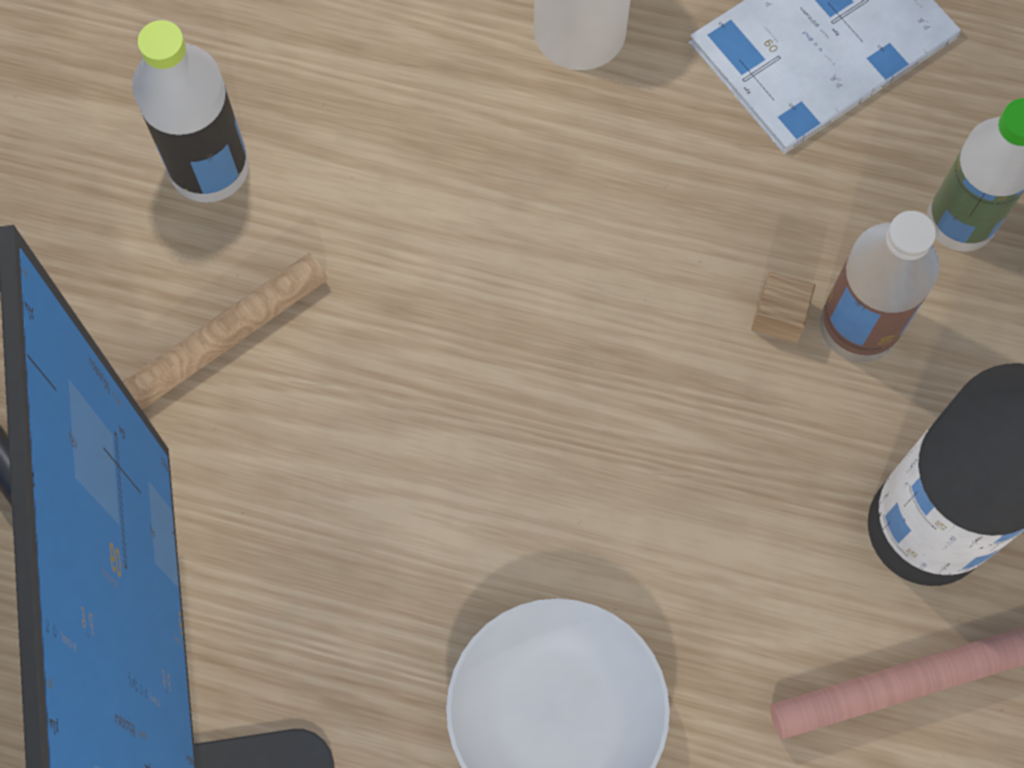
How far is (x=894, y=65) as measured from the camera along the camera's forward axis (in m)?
1.298

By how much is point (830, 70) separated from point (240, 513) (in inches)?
22.71

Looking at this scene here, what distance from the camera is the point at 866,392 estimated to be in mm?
1221

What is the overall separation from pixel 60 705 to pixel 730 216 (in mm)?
710

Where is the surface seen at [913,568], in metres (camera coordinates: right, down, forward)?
(0.281, 0.129, 1.143)

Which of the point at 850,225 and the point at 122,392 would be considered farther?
the point at 850,225

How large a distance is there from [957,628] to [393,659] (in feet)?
1.320

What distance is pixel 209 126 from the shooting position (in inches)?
45.99

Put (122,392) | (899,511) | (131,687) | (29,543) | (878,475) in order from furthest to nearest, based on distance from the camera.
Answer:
(878,475), (899,511), (122,392), (131,687), (29,543)

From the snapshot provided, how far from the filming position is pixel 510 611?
3.717 ft

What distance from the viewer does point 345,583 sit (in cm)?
117.3

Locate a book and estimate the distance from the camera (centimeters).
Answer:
(817,56), 130.0 centimeters

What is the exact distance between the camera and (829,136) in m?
1.289

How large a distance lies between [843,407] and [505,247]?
0.284 metres

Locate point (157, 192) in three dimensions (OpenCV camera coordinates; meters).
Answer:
(-0.276, -0.149, 1.272)

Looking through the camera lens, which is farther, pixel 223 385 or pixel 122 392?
pixel 223 385

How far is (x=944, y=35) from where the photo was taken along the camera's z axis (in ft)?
4.286

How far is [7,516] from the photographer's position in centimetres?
118.8
